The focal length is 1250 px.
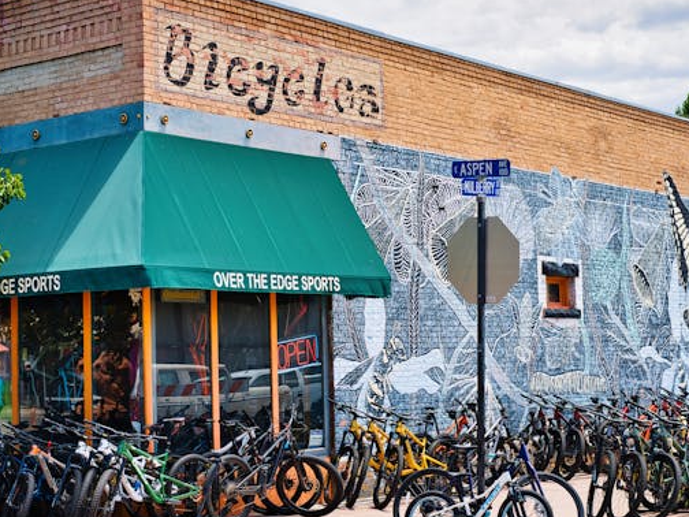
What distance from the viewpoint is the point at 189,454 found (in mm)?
13156

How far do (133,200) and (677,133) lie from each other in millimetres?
13797

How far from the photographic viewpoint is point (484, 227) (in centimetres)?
1138

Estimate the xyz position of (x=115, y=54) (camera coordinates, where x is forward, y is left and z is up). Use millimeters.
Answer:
(14453, 2603, 2324)

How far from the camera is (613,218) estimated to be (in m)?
21.8

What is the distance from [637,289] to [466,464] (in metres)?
11.5

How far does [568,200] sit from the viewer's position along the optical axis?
2073 centimetres

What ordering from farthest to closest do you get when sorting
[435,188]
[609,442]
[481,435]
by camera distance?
1. [435,188]
2. [609,442]
3. [481,435]

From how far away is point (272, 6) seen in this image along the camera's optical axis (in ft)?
51.5

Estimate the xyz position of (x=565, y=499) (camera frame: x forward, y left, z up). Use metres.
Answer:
(11.62, -2.06, -2.26)

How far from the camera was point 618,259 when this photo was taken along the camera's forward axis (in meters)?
21.8

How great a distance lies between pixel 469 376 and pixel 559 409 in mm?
1478

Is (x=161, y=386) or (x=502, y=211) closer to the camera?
(x=161, y=386)

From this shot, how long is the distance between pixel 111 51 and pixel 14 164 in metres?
1.88

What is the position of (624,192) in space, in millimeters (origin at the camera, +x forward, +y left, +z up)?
(22201, -4979, 1183)

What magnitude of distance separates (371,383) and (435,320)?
5.70 feet

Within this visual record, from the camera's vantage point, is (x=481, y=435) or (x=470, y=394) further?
(x=470, y=394)

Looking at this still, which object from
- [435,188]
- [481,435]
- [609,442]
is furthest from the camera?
[435,188]

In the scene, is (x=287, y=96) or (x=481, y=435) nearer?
(x=481, y=435)

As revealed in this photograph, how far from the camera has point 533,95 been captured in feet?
66.3

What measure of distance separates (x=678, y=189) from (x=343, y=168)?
967 cm

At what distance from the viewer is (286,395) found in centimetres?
1539

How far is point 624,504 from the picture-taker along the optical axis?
1276 centimetres
